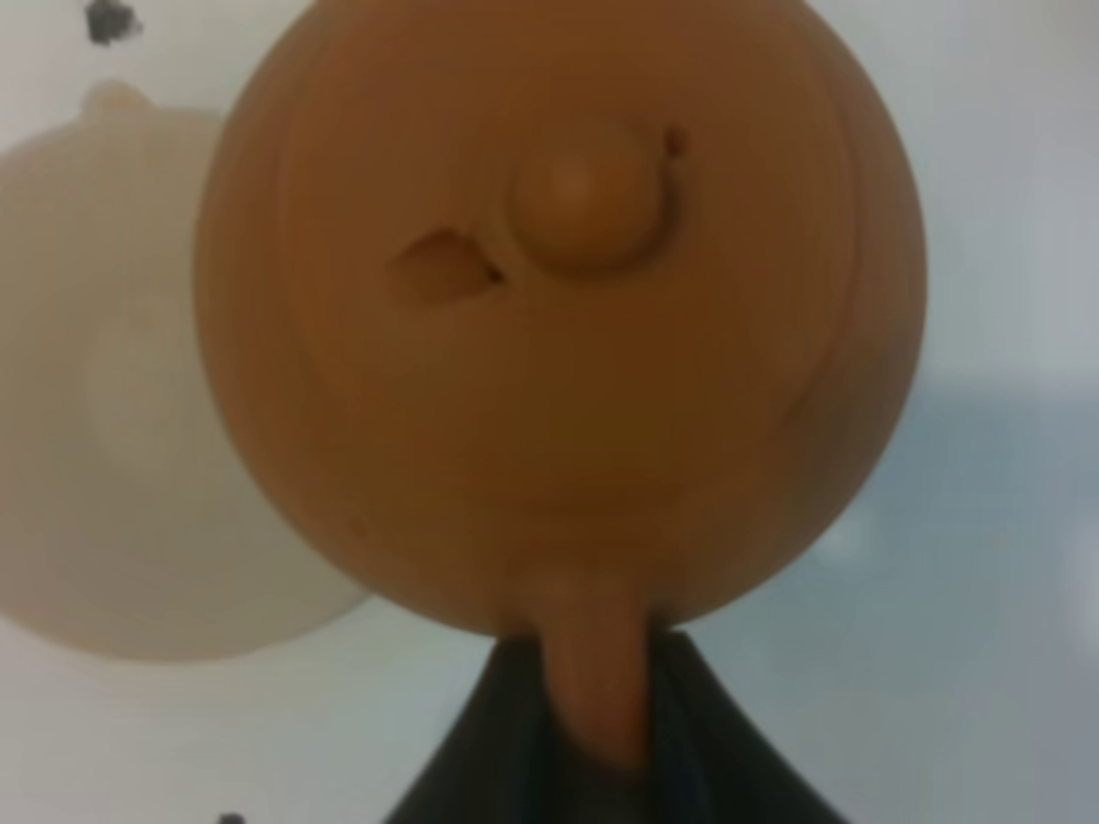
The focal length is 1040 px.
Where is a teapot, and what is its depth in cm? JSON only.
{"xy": [567, 309], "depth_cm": 12.2}
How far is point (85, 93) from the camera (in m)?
0.212
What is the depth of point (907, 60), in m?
0.243
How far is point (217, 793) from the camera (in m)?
0.225
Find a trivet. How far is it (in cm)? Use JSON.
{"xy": [103, 430], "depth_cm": 21.4}
